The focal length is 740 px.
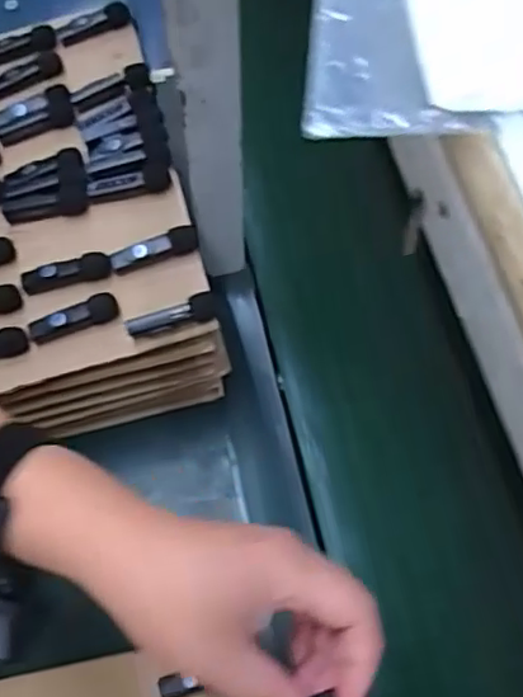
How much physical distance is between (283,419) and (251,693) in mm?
331

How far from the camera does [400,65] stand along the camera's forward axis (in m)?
0.174

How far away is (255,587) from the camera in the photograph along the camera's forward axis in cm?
30.5

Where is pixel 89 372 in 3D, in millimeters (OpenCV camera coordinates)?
(-123, 17, 524)

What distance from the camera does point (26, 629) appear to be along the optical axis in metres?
0.336

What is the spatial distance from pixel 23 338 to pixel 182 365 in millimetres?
115

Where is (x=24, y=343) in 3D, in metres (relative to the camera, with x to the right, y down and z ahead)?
(-0.169, -0.004, 0.522)

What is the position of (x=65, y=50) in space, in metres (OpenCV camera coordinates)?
(-0.171, -0.259, 0.640)

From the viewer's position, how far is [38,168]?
0.570 meters

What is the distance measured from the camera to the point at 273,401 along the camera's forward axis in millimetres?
625

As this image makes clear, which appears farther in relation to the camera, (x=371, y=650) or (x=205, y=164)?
(x=205, y=164)

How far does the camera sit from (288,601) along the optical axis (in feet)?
0.997

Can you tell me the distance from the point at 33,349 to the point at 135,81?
242mm

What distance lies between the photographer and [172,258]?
54.1 cm

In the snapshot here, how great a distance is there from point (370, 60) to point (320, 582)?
0.692 ft

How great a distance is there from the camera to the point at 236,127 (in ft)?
1.673

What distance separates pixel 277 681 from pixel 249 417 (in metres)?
0.337

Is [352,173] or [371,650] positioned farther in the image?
[352,173]

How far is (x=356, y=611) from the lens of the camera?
1.004ft

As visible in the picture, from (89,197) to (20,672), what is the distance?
1.148ft

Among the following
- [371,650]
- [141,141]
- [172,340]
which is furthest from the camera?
[141,141]

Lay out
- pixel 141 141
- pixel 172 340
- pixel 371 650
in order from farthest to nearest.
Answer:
pixel 141 141 → pixel 172 340 → pixel 371 650

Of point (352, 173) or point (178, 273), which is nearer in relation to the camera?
point (178, 273)
